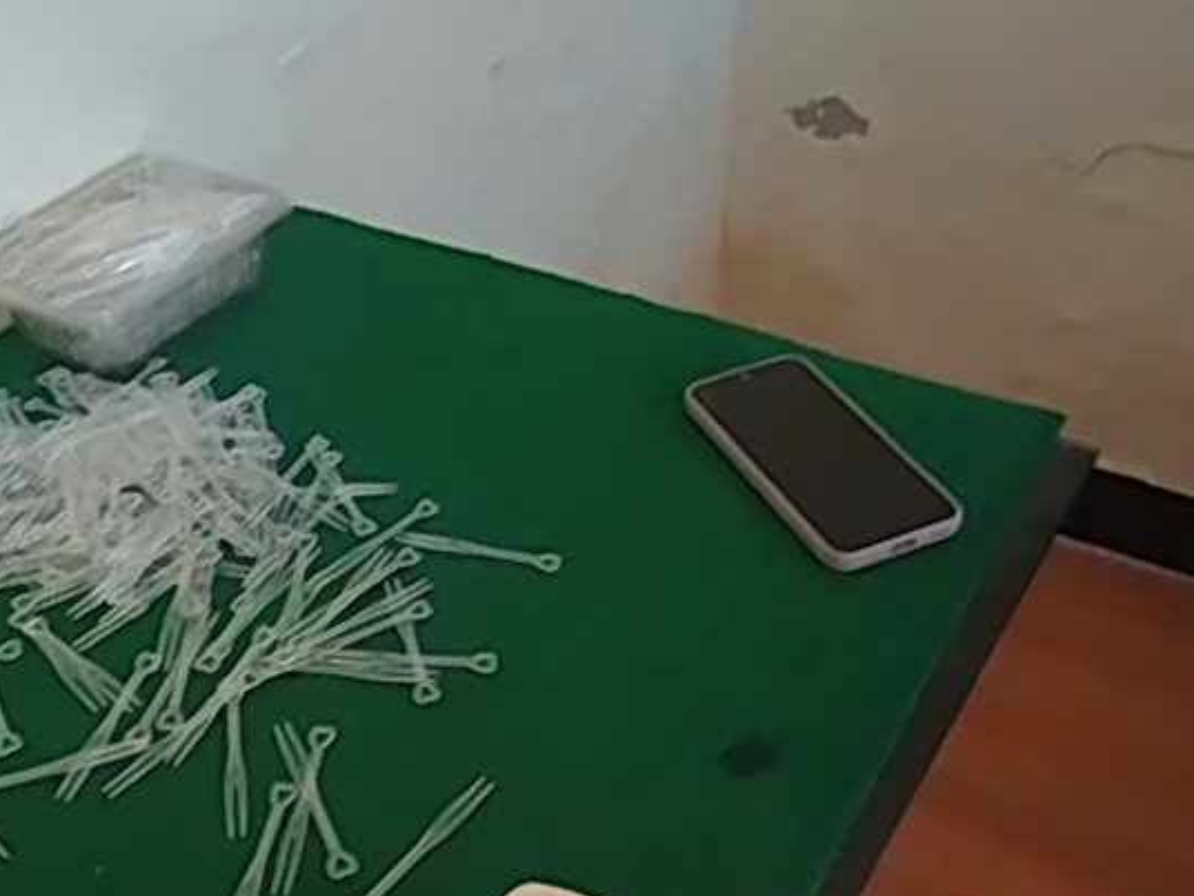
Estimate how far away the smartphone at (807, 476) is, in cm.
72.1
